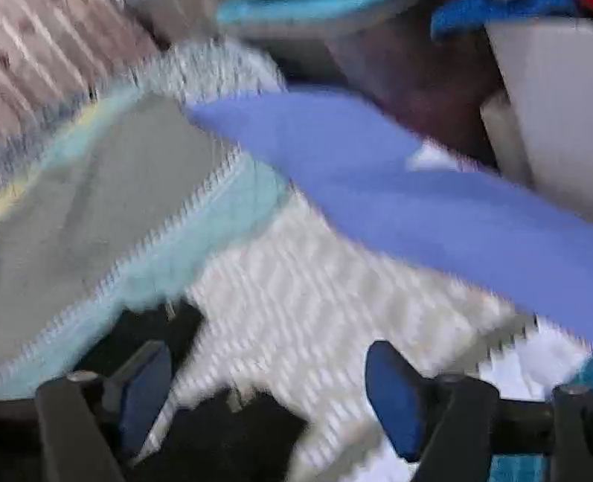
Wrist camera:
Which lies at a shorter distance from the camera: the pants near (232, 450) or the point at (240, 143)? Return JSON. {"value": "pants near (232, 450)"}
Where along the depth axis is the point at (565, 25), counting from the camera (centimetres)? Return JSON. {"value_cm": 28.4}
The point at (298, 398) or the point at (460, 399), which one's closer? Return JSON. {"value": "point at (460, 399)"}
I'd like the distance from the camera to the point at (559, 312). Answer in centimetres. Return JSON. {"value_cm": 28.7}
Find the distance between the point at (309, 344) and the camera. Answer in centimetres. Return JSON. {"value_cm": 36.4}
I'm wondering how far the point at (559, 312) is from the pants near (232, 450). Answer in centimetres. Return JSON. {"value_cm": 21.1}
I'd like the distance from the camera to the point at (549, 302). Answer in centimetres. Return JSON. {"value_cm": 29.5}
